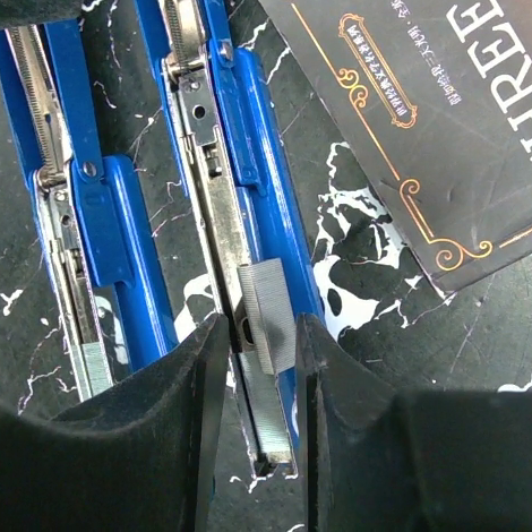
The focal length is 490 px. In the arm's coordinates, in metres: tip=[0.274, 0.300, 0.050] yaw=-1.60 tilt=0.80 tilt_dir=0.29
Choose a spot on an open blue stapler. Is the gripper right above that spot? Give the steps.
Open blue stapler: at (240, 125)
Spot straight below the gripper: (261, 321)
Offset right in the image ≈ -0.009 m
Offset up in the image ≈ 0.061 m
Image right, in the arm's axes = (cos(yaw), sin(yaw)) = (cos(-1.60), sin(-1.60)) = (-0.029, -1.000)
Image up, in the arm's axes = (-sin(yaw), cos(yaw)) = (1.000, -0.029)
Move = offset right × image right + offset up × image up = -0.009 × (-0.029, -1.000) + 0.061 × (1.000, -0.029) = (0.061, 0.007) m
Target = tip + move = (0.274, 0.300) + (0.061, 0.007) = (0.335, 0.307) m
Distance to move = √(0.061² + 0.007²) = 0.061 m
Lined up (within 0.02 m)? 0.061 ≥ 0.02, so no
